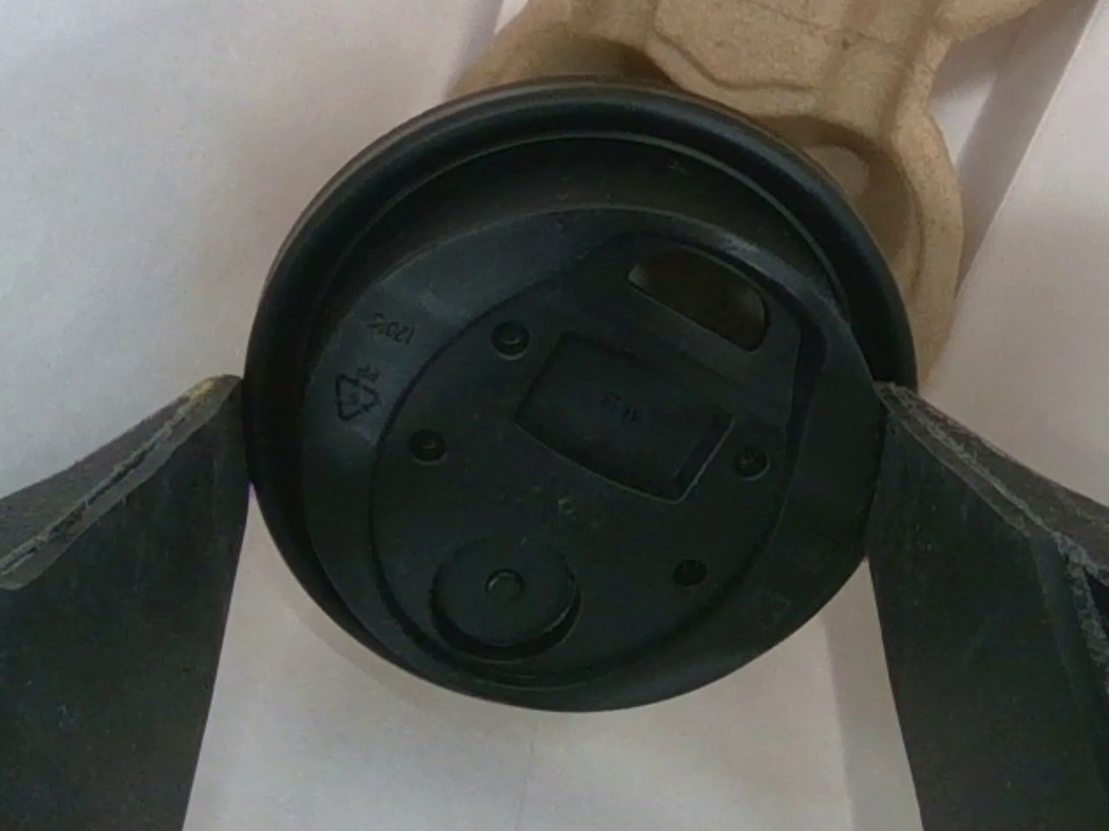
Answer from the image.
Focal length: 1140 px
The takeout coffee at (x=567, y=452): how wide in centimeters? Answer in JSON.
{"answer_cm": 8}
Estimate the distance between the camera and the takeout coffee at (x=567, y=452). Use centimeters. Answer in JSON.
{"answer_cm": 14}
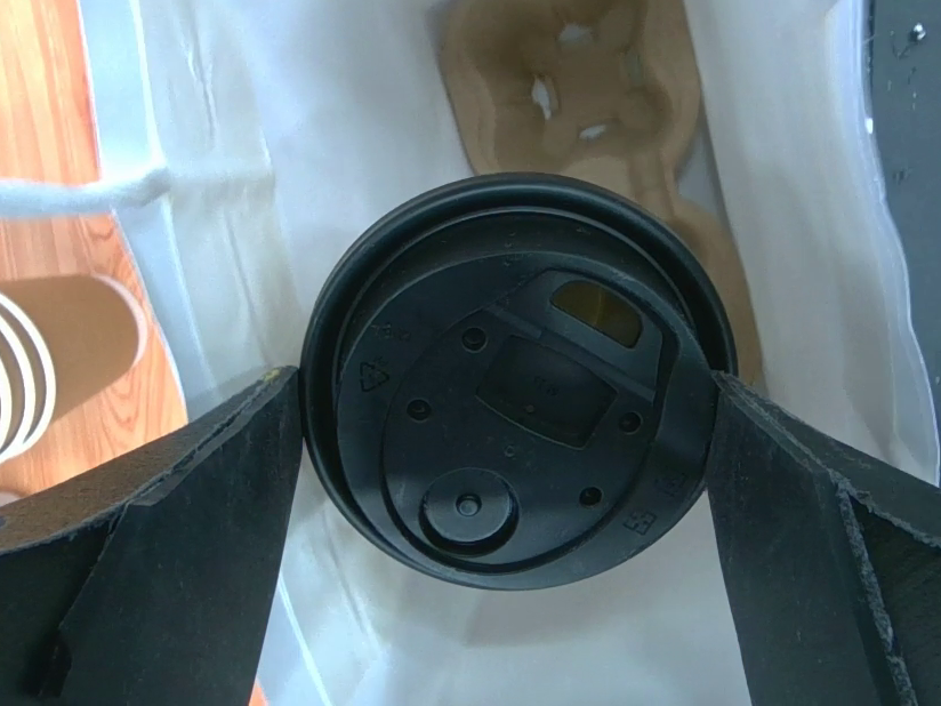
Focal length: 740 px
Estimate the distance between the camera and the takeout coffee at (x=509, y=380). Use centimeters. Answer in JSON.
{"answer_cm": 14}
